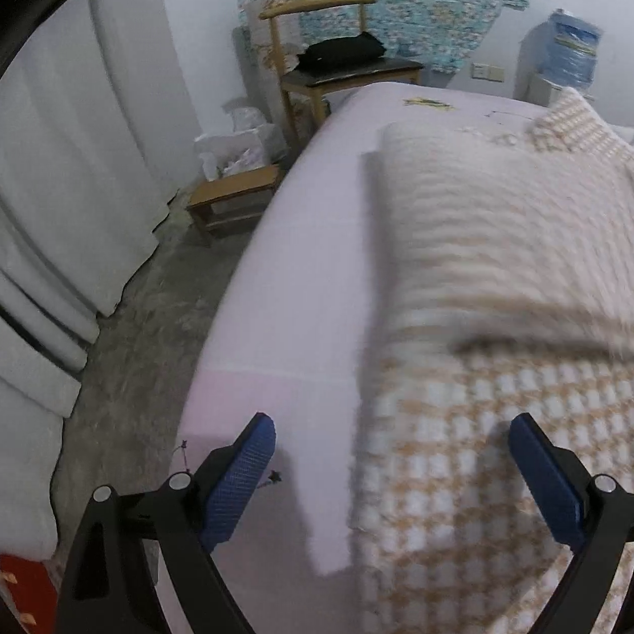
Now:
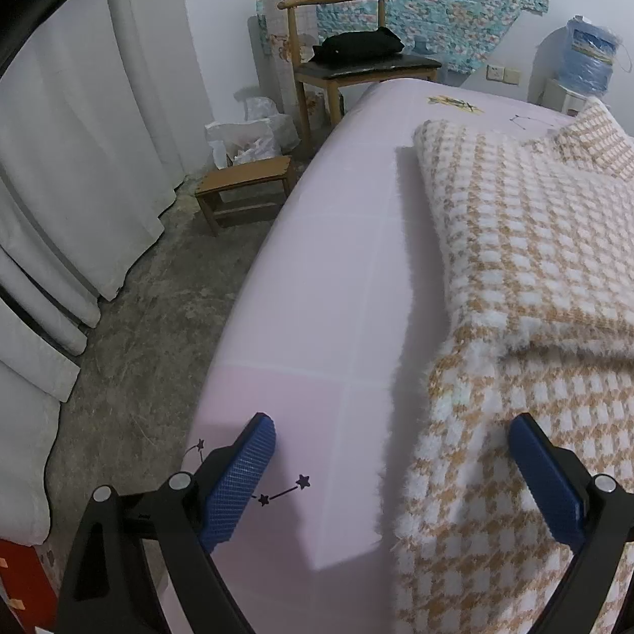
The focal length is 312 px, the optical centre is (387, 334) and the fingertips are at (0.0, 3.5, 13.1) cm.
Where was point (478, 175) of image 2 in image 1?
[438, 172]
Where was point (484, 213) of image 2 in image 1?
[440, 210]
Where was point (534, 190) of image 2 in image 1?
[496, 184]
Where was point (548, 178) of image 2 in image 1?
[513, 170]
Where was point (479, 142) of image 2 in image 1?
[442, 140]
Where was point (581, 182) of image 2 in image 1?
[550, 173]
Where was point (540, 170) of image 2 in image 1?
[505, 163]
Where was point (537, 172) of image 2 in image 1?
[502, 165]
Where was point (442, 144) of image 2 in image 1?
[402, 144]
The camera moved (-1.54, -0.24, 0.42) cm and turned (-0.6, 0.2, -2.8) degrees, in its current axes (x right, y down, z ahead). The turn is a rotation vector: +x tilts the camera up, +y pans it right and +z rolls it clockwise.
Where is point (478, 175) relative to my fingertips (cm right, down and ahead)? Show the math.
Match in image 1: (438, 172)
Lens distortion: too large to triangulate
Depth by eye ≈ 14.2 cm
Right of the camera ≈ 4.7 cm
Down from the camera ≈ -8.3 cm
From the fingertips = (right, down, depth) − fingertips = (4.7, -8.3, 14.2) − (0.0, 3.5, 13.1) = (4.7, -11.8, 1.1) cm
Between the fingers? no
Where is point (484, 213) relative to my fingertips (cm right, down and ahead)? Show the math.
Match in image 1: (440, 210)
Lens distortion: too large to triangulate
Depth by eye ≈ 12.5 cm
Right of the camera ≈ 4.2 cm
Down from the camera ≈ -5.3 cm
From the fingertips = (right, down, depth) − fingertips = (4.2, -5.3, 12.5) − (0.0, 3.5, 13.1) = (4.2, -8.8, -0.6) cm
Between the fingers? no
